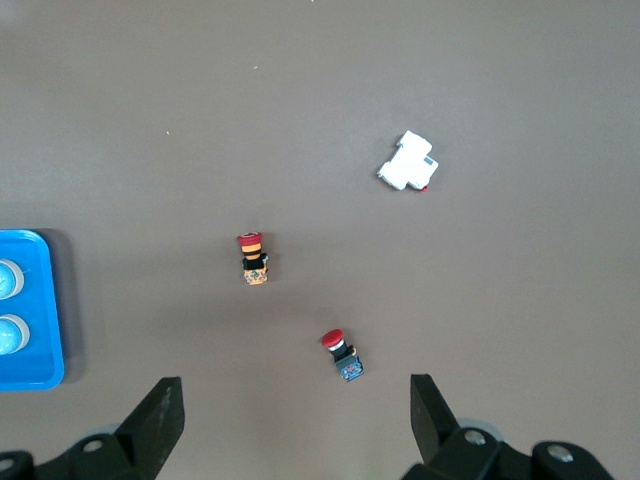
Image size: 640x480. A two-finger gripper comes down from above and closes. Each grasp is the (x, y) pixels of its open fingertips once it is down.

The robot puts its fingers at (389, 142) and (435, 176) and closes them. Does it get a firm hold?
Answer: Yes

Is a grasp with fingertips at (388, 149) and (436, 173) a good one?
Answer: Yes

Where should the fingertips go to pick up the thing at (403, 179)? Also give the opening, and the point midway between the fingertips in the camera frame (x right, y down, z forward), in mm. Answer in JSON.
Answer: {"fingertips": [[400, 133], [414, 191]], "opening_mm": 90, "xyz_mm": [129, -119, 585]}

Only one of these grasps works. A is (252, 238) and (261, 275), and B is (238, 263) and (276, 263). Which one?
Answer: B

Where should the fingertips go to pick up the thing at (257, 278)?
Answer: [[239, 260], [274, 254]]

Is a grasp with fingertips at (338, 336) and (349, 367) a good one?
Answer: No

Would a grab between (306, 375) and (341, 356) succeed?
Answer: No

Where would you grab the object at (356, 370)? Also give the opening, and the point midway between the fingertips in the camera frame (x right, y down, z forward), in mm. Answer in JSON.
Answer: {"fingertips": [[328, 360], [358, 343]], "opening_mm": 57, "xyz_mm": [35, 179, 629]}

